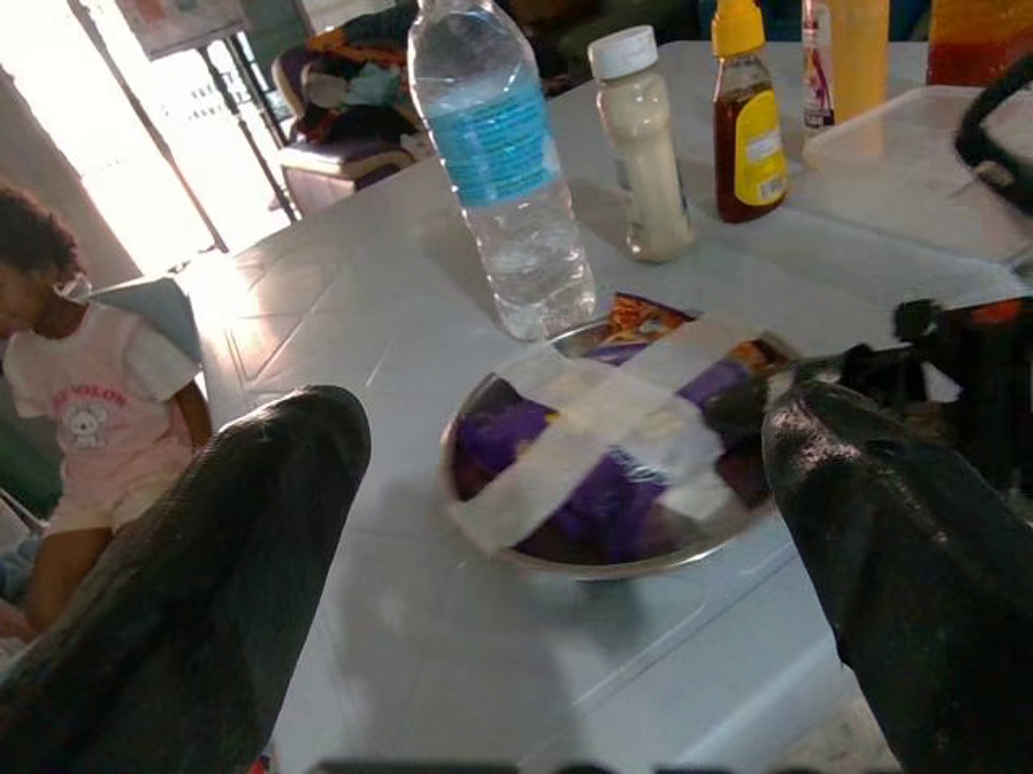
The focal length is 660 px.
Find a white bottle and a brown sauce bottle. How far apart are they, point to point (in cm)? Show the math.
White bottle: pixel (643, 144), depth ≈ 39.7 cm
Brown sauce bottle: pixel (744, 113), depth ≈ 42.1 cm
Offset in the image plane ≈ 7.6 cm
Depth offset = 42.1 − 39.7 = 2.4 cm
Distance = √(offset in the image plane² + depth offset²) = √(7.6² + 2.4²) = 8.0 cm
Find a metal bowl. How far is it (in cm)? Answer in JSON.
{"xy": [533, 540], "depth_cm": 24.0}
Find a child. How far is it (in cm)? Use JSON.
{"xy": [79, 421], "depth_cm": 102.7}
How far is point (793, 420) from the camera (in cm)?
9.2
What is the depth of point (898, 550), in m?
0.067
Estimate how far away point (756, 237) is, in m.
0.435
